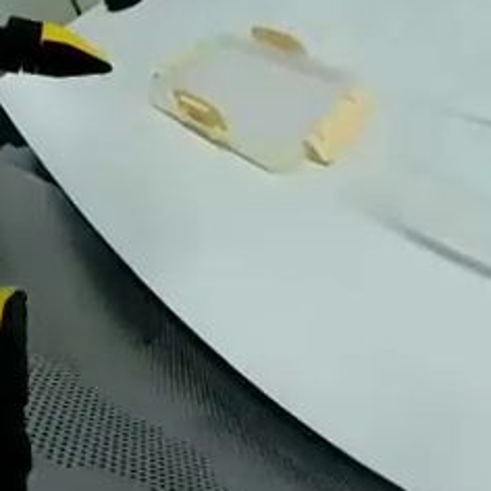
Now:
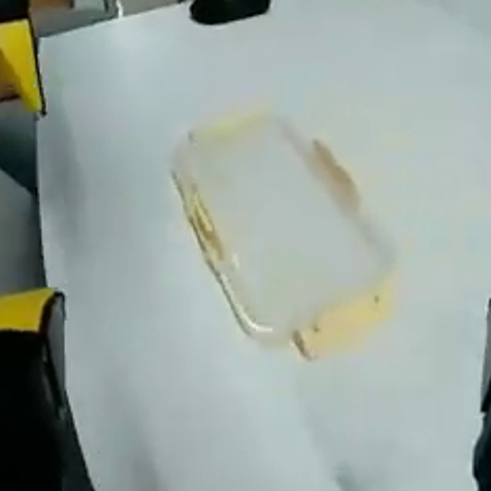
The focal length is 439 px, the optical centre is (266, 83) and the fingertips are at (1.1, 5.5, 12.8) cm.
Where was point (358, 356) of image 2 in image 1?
[362, 144]
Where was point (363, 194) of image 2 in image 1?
[306, 44]
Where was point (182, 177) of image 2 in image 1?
[163, 104]
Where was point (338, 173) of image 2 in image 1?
[281, 41]
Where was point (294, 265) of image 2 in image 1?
[280, 112]
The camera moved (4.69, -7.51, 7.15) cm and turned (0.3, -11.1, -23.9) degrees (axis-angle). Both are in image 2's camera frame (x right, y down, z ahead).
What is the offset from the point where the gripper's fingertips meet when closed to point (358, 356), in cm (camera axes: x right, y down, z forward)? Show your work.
Same point in image 1: (362, 144)
Lens distortion: too large to triangulate
Estimated depth ≈ 21.2 cm
Right of the camera ≈ 5.3 cm
Down from the camera ≈ 15.7 cm
From the fingertips = (right, down, depth) - fingertips = (5.3, 15.7, 21.2) - (1.1, 5.5, 12.8) = (4.2, 10.2, 8.4) cm
If I closed now, would that point be between the fingertips? no
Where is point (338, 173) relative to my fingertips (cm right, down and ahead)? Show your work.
Same point in image 1: (281, 41)
Lens distortion: small
With the camera's turn undone = (281, 41) rotated by (-0.3, 11.1, 23.9) degrees = (381, 70)
Disparity in y = 70 - 173 = -103 px
Pixels from centre = 70 - 83 = -13 px
Depth = (focal length * move down - pixels from centre * move ahead) / disparity = (439 * (-7.51) - (-13) * 7.15) / (-103) = (-3296.89 - (-92.95)) / (-103) = -3203.94 / (-103) = 31.1 cm
Right of the camera ≈ 5.2 cm
Down from the camera ≈ 6.6 cm
From the fingertips = (right, down, depth) - fingertips = (5.2, 6.6, 31.1) - (1.1, 5.5, 12.8) = (4.1, 1.1, 18.3) cm
If I closed now, would that point be between the fingertips? no
